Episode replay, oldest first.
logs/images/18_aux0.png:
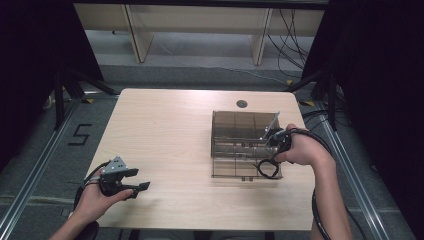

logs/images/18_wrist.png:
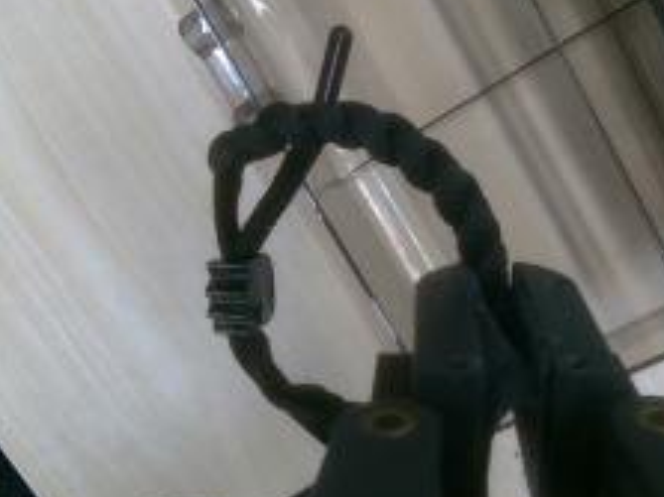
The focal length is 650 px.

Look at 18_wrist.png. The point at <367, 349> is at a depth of 0.20m.
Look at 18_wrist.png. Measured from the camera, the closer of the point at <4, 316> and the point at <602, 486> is the point at <602, 486>.
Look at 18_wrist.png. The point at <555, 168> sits 0.19m from the camera.
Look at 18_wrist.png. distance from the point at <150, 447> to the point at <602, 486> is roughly 0.18m
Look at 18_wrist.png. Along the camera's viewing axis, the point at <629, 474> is 0.06m out.
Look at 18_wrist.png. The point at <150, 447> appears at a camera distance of 0.22m.
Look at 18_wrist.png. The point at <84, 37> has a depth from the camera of 0.21m.
